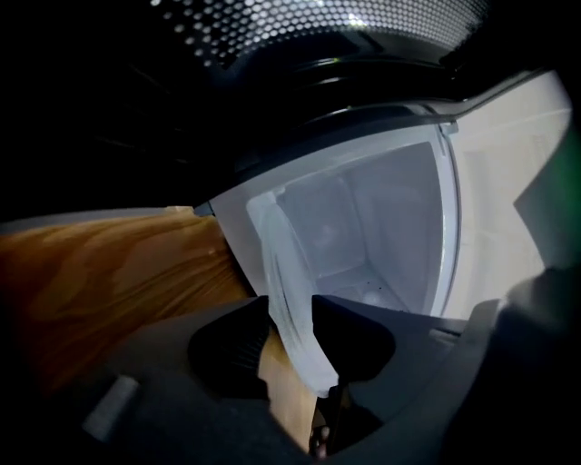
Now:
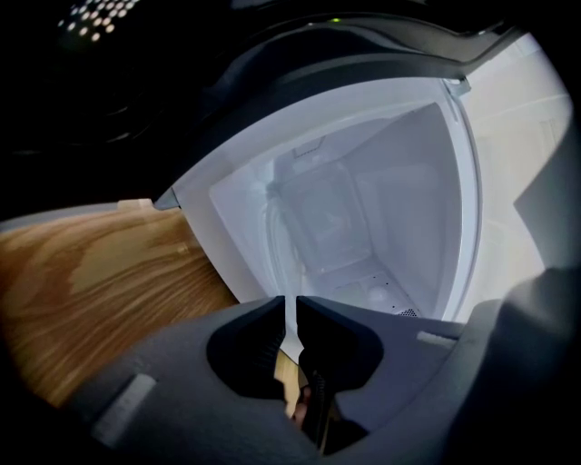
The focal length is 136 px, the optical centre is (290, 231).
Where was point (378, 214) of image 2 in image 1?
[373, 226]
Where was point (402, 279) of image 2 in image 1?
[394, 284]
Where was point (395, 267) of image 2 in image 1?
[387, 274]
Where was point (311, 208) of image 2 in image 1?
[312, 217]
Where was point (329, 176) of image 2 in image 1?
[329, 189]
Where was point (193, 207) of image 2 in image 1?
[228, 216]
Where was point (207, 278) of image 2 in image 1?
[230, 278]
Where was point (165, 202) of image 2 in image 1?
[202, 209]
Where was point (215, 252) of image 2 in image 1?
[244, 256]
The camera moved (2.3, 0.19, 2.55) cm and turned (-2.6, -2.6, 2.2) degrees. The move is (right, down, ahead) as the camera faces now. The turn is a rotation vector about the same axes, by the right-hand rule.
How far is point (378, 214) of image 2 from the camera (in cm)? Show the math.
Match in image 1: (373, 226)
Lens distortion: too large to triangulate
Depth by eye ~ 28.6 cm
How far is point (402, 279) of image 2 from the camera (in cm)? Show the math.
Match in image 1: (394, 284)
Lens distortion: too large to triangulate
Depth by eye ~ 23.5 cm
